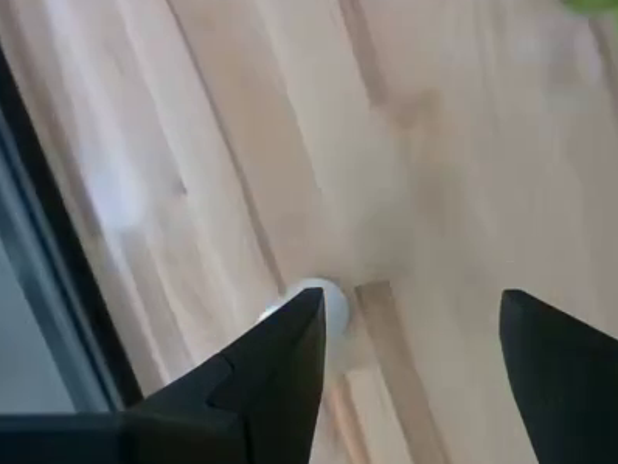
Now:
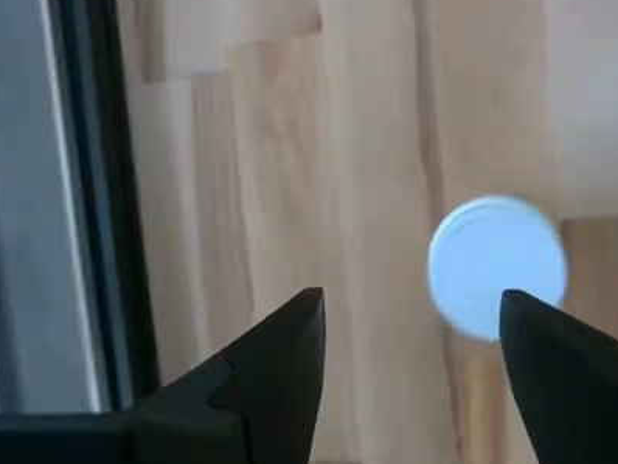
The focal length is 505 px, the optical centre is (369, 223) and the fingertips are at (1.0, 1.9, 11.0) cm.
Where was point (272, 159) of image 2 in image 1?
[179, 275]
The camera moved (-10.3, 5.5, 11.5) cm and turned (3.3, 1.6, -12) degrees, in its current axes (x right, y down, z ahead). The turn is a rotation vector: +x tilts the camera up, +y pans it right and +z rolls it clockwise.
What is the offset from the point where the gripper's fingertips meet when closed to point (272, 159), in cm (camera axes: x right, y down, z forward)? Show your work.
Match in image 1: (179, 275)
Lens distortion: small
Without the rotation = (179, 275) rotated by (-3.3, -1.6, 12) degrees = (152, 262)
Disparity in x = 152 - 272 = -120 px
Pixels from centre = 152 - 369 = -217 px
Depth = (focal length * move right - pixels from centre * move ahead) / disparity = (505 * (-10.3) - (-217) * 11.5) / (-120) = (-5201.5 - (-2495.5)) / (-120) = -2706 / (-120) = 22.6 cm
Right of the camera = (x - centre x) * depth / focal length = (272 - 369) * 22.6 / 505 = -4.3 cm
Down from the camera = (y - centre y) * depth / focal length = (159 - 223) * 22.6 / 505 = -2.9 cm
Offset = (right, down, depth) - fingertips = (-4.3, -2.9, 22.6) - (1.0, 1.9, 11.0) = (-5.3, -4.8, 11.6) cm
Between the fingers? no
